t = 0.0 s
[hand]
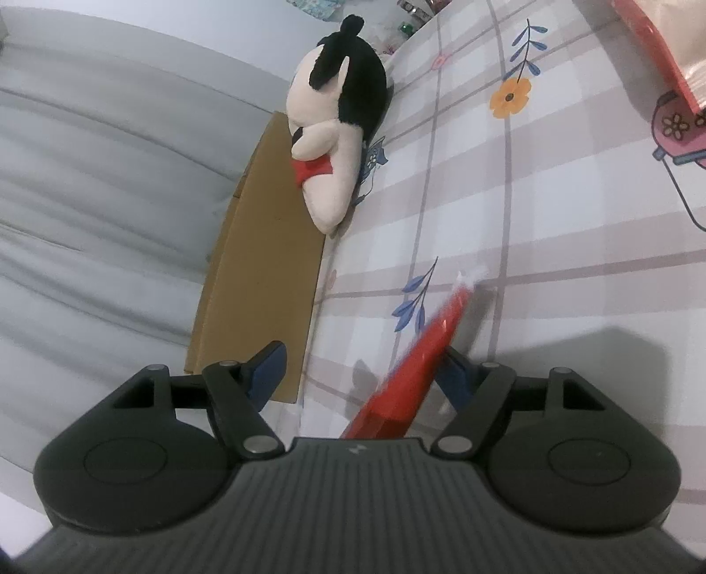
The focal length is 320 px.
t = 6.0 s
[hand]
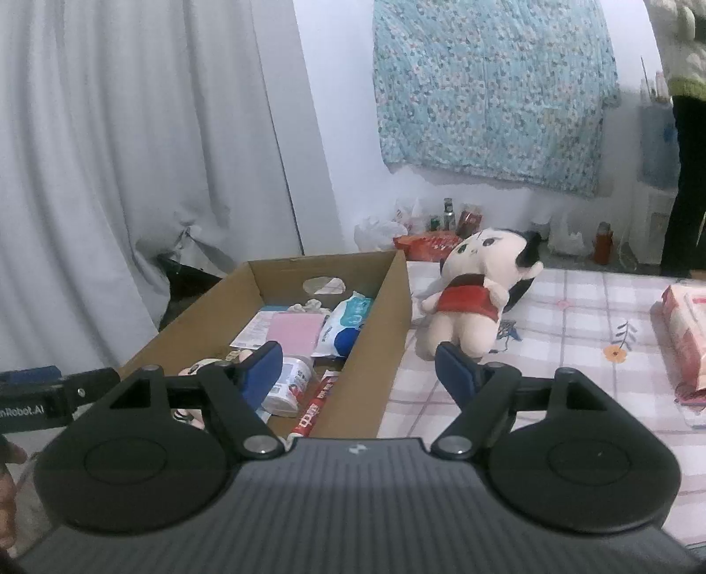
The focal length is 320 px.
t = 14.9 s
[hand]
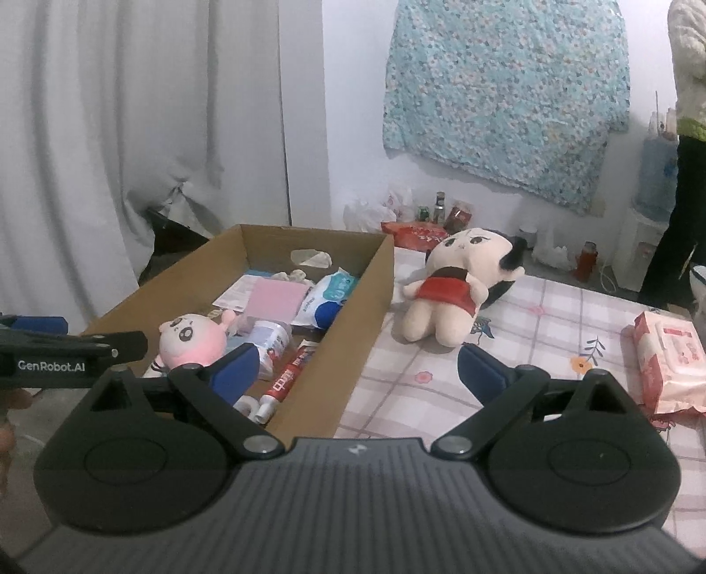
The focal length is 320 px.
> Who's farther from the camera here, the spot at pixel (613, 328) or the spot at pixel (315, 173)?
spot at pixel (315, 173)
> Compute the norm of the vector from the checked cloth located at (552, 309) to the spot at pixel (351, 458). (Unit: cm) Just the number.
52.2
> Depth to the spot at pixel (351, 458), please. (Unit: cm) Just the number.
5.3
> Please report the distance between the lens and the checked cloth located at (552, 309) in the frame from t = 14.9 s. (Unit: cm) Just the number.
46.8
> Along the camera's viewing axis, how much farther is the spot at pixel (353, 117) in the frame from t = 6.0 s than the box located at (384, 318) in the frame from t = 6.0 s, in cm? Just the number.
120.3
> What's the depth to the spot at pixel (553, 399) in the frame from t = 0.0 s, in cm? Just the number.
6.7
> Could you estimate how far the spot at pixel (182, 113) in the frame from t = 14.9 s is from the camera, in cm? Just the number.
118.8
